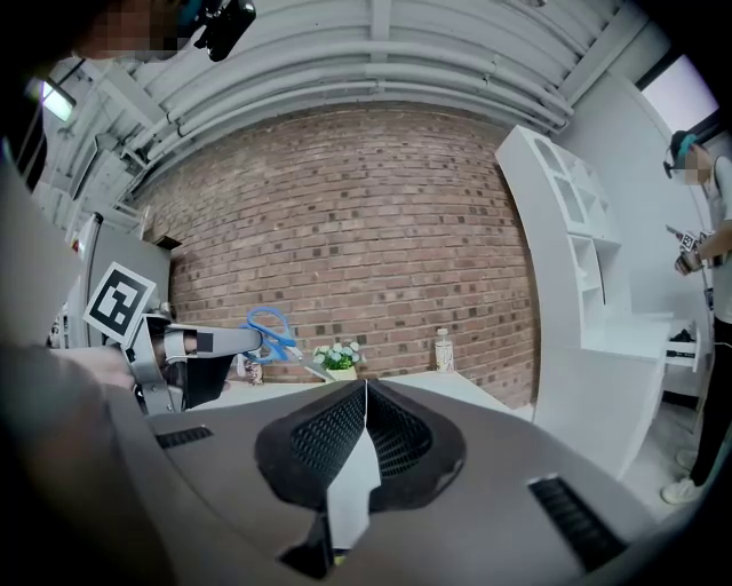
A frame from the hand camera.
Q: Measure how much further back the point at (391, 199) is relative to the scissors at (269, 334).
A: 58.5cm
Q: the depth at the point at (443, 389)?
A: 51.3cm
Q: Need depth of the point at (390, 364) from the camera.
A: 72.6cm
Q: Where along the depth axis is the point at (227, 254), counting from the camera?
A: 76.3cm
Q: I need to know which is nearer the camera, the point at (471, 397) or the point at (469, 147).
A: the point at (471, 397)
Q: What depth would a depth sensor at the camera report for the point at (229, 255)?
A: 76.2cm
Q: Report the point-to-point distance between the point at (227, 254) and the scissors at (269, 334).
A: 87.9cm
